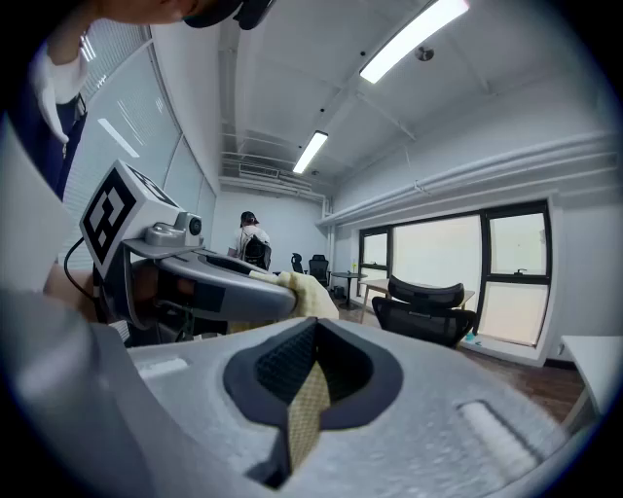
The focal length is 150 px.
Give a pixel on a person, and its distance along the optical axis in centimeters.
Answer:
(248, 228), 180.1 centimeters

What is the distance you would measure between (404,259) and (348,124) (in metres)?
2.855

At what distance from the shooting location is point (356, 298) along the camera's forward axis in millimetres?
3722

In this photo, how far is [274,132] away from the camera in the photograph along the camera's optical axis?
8.599 ft

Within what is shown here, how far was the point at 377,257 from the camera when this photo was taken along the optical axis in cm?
338.4

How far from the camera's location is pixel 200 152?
1.821 m

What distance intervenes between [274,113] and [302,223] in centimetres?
294.8

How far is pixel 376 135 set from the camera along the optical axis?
7.886 feet

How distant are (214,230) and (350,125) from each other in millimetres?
3954

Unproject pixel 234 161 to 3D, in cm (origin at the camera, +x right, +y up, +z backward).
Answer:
(-206.9, 217.4, -328.4)

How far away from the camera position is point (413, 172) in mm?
2128

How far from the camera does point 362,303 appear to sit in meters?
3.382

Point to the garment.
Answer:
(309, 409)

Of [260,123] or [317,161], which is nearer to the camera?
[260,123]

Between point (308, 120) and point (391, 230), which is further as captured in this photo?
point (391, 230)

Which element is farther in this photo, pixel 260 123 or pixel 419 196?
pixel 260 123

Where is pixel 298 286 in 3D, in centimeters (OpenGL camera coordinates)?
(-1.3, -3.6, -12.5)

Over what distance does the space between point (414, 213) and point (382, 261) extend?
4.416ft

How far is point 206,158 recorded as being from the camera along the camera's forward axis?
2.161 meters
